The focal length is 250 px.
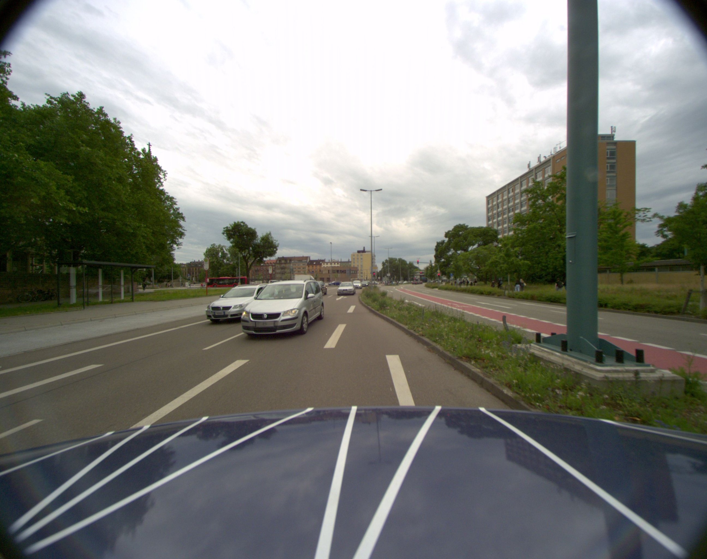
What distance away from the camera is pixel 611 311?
44.0 ft

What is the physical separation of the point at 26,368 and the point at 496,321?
13.8 meters

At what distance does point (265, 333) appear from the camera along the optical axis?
21.5 feet

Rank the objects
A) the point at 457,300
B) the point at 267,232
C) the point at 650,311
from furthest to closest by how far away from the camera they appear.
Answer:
the point at 267,232, the point at 457,300, the point at 650,311

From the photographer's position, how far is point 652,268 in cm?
2957

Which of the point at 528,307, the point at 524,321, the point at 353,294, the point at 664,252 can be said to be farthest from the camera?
the point at 664,252

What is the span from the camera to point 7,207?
1078 centimetres

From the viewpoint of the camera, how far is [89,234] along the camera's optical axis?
22.4 m

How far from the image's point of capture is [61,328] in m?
9.55

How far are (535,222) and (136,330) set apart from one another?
1730 inches

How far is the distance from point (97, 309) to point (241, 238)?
2742 centimetres

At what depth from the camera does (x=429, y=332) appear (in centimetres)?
697

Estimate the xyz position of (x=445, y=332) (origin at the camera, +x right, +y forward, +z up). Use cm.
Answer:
(257, 702, -140)

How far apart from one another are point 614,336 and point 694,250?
7100mm

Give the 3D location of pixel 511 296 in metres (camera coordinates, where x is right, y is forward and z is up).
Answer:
(14.36, 22.78, -1.33)

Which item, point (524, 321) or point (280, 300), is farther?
point (524, 321)

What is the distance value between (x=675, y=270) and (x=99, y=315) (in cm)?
5024

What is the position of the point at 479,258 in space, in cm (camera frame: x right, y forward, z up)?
(2463, 4890, 459)

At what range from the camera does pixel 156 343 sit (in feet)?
24.5

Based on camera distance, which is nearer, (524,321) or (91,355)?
(91,355)

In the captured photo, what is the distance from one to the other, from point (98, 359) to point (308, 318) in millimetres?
5138

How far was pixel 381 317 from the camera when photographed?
1016cm

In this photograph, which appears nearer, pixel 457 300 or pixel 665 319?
pixel 665 319
